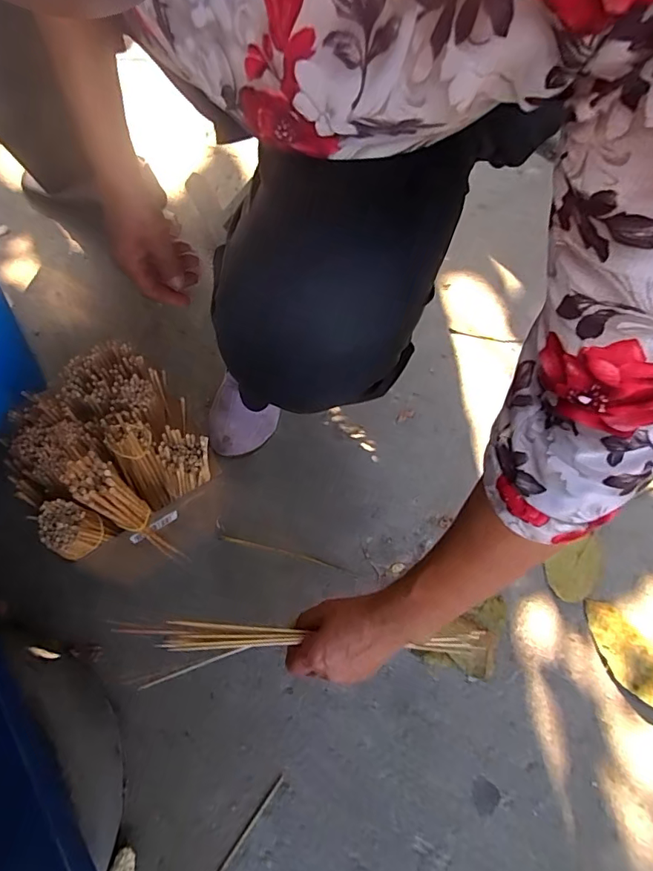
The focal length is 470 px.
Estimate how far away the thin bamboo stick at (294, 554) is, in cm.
62.4
